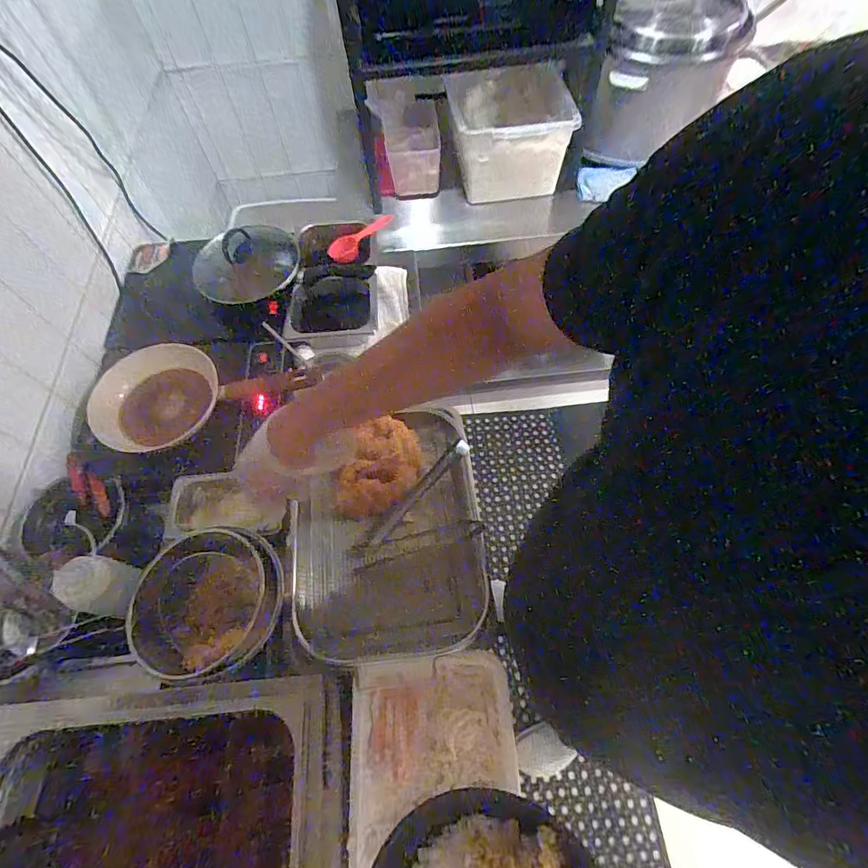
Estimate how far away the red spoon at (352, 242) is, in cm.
98.5
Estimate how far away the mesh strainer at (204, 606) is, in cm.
60.7
